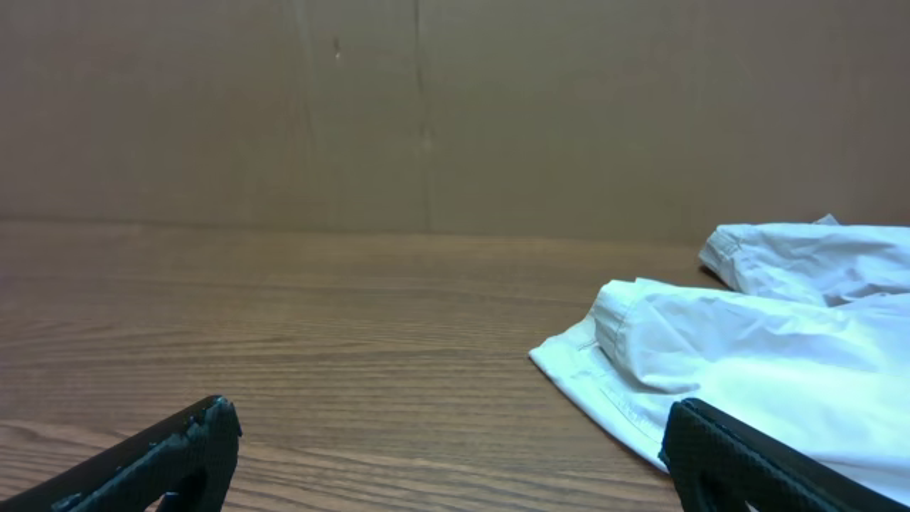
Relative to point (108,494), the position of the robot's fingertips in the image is higher.
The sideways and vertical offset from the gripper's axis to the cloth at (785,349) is 24.5 cm to the right and 13.2 cm down.
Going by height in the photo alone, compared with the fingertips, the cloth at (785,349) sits higher.
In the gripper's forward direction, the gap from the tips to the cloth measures 20.7 cm.
